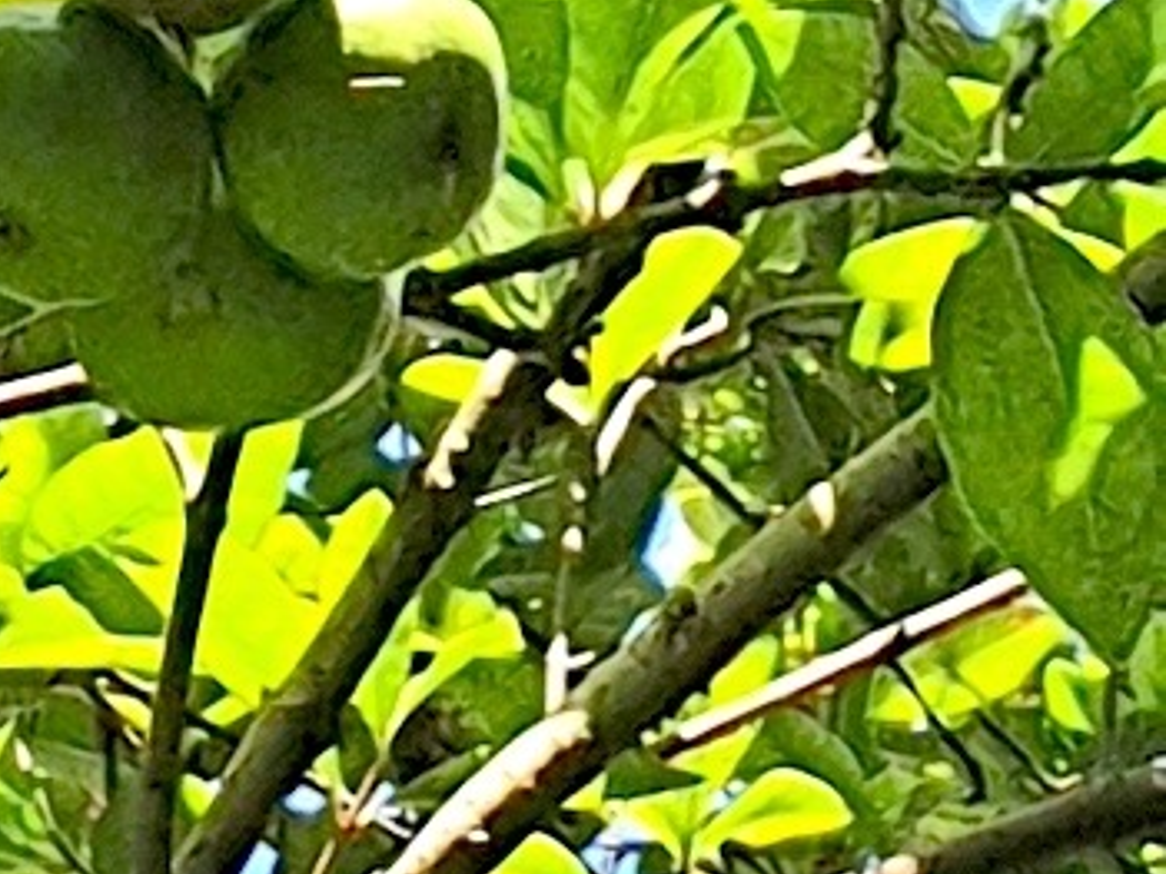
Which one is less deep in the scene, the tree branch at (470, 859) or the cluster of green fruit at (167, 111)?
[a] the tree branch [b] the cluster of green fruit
b
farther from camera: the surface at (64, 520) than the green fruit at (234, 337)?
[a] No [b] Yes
b
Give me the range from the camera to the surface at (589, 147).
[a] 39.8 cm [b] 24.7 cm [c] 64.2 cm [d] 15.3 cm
a
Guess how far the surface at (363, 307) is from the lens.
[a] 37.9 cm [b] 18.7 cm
a
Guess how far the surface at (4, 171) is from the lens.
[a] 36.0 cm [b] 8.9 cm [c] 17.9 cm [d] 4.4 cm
a
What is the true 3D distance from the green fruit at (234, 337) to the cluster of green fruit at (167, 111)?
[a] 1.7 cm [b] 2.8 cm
a
